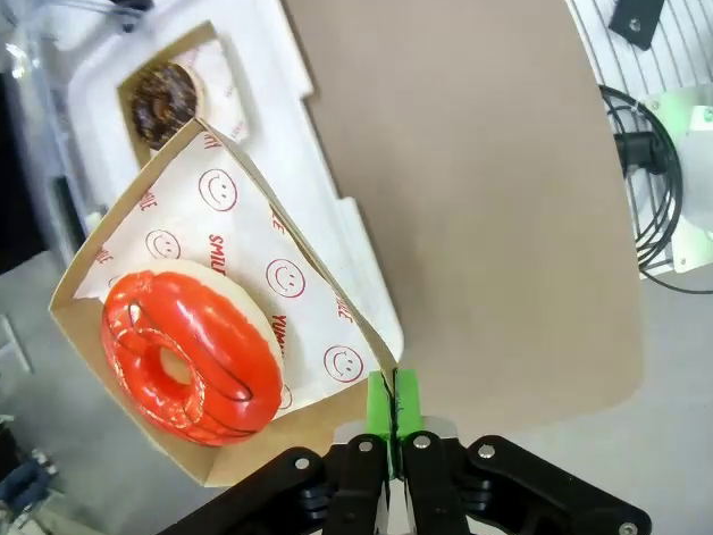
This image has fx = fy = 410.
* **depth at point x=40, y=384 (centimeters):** 221.1
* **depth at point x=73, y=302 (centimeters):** 17.0
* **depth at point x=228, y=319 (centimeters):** 14.0
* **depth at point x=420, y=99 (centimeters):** 33.8
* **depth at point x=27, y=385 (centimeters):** 228.5
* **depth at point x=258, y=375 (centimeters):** 14.5
